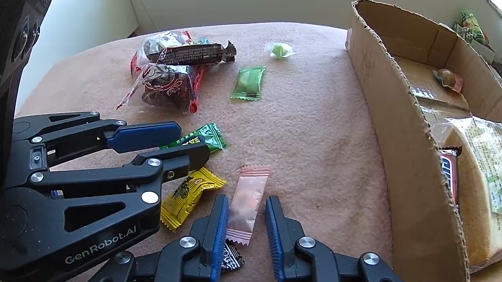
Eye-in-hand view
If the image were rotated a full 360 degrees, which side would the cardboard box seen at column 399, row 122 be on, right or left?
Answer: right
Which way should the cardboard box seen at column 399, row 122 slide to reach the nearer side edge of the photo, right or left?
Answer: right
